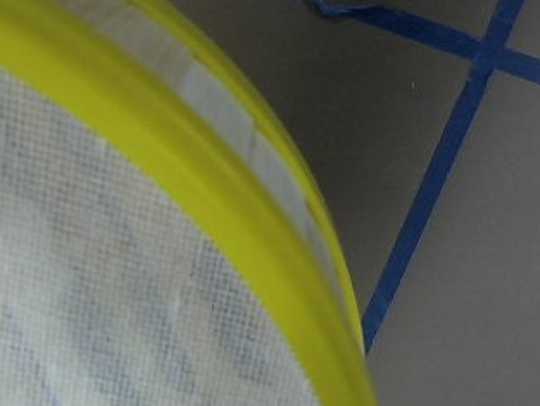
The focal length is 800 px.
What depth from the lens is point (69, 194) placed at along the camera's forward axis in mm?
149

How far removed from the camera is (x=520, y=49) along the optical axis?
336mm

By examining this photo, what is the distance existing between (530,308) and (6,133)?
30.2 cm

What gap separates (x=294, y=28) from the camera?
33.9cm

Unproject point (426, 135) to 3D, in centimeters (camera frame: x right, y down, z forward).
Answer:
(7.0, -3.0, 35.4)

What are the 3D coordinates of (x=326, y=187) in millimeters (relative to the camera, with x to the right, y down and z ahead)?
(26, -7, 366)

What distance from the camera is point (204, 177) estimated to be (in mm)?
112

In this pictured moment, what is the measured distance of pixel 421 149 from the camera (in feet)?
1.169

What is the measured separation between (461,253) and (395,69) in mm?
95

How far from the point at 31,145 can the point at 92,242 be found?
21 mm

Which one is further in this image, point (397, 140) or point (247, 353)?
point (397, 140)

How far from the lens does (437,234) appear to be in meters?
0.372

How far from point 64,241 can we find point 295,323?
0.055 m

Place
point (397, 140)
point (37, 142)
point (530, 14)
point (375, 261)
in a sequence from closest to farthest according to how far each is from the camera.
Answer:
point (37, 142) < point (530, 14) < point (397, 140) < point (375, 261)

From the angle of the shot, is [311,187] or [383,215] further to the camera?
[383,215]

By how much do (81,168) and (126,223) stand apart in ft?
0.043

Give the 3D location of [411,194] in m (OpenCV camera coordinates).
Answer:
(0.065, -0.004, 0.365)

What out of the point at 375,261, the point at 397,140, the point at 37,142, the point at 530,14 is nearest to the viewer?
the point at 37,142

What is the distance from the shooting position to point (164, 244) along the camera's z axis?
151 mm

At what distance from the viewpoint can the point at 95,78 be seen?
10.8 cm

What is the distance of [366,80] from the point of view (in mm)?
346

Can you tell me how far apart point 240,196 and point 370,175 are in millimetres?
254
